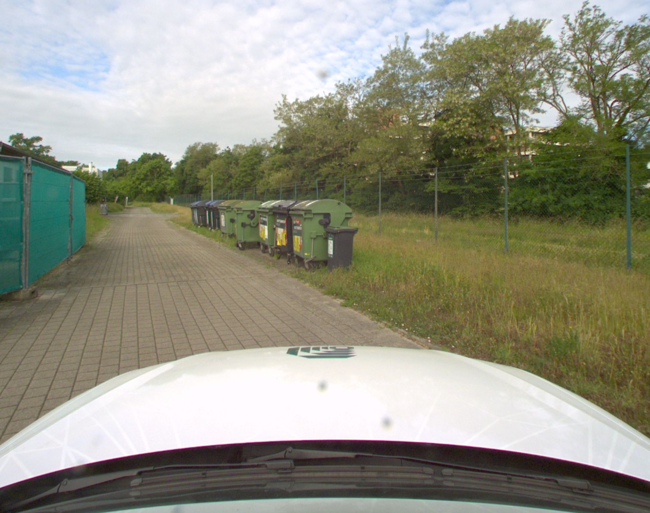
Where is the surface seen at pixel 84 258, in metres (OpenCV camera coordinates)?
(-5.76, 0.03, 9.80)

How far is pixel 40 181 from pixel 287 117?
47.6 metres

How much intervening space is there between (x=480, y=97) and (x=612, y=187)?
845 centimetres

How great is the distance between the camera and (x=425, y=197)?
33461mm

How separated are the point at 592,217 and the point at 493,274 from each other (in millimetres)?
16735

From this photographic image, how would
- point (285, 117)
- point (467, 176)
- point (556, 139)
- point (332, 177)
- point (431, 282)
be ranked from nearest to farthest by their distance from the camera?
point (431, 282)
point (556, 139)
point (467, 176)
point (332, 177)
point (285, 117)

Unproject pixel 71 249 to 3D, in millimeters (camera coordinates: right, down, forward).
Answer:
(-5641, -168, 9095)

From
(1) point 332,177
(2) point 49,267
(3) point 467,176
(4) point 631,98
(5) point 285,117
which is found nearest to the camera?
(2) point 49,267

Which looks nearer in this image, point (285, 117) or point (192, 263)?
point (192, 263)

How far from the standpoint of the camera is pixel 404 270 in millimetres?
7296

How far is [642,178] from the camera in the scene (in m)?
19.1

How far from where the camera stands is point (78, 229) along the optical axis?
32.5 ft

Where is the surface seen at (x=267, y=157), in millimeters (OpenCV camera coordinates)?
(-10895, -18389, 75096)

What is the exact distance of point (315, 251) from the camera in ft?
27.1

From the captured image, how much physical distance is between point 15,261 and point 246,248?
22.6ft

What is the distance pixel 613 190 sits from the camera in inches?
809

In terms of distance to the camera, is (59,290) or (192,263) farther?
(192,263)

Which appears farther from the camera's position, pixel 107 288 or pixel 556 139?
pixel 556 139

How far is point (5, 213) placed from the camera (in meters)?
5.35

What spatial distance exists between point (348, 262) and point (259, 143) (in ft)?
231

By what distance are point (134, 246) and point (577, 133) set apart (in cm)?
1942

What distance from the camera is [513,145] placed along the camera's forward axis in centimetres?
2276

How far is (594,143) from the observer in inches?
770
